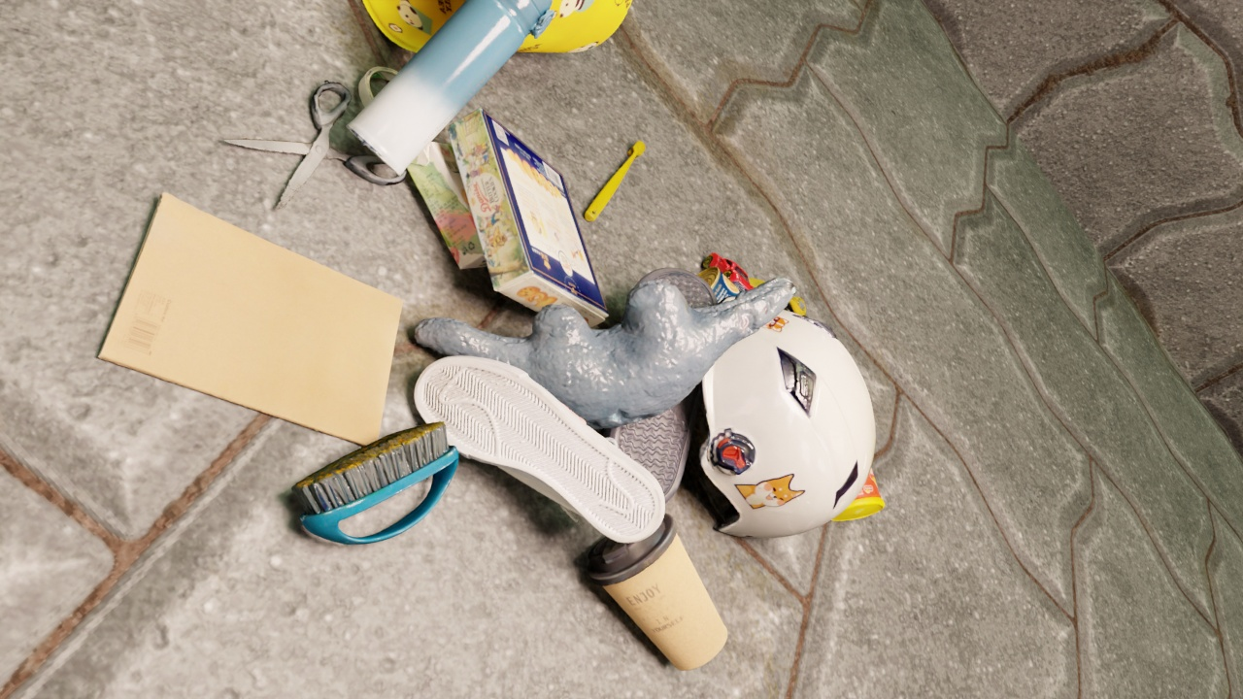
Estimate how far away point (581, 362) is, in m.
0.78
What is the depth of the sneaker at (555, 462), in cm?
77.8
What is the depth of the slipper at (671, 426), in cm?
94.1
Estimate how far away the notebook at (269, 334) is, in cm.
70.7
